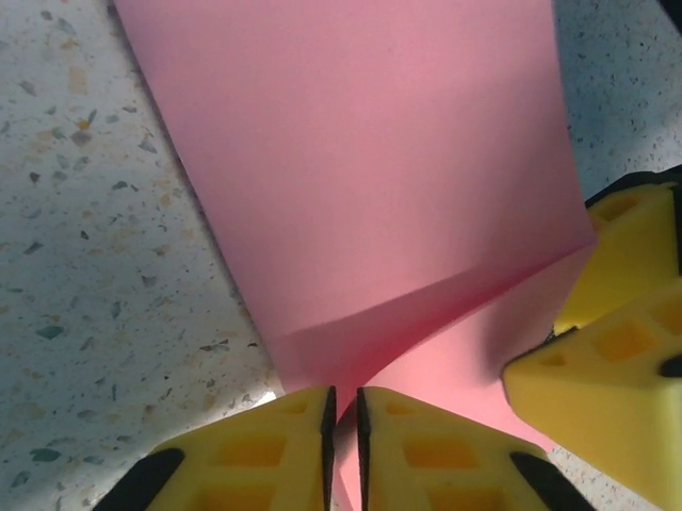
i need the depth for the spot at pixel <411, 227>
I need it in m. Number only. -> 0.124
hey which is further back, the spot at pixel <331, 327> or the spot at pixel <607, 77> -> spot at pixel <607, 77>
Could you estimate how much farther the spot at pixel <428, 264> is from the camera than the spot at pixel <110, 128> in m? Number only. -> 0.040
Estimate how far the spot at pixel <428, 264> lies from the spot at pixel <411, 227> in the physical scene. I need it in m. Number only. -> 0.013
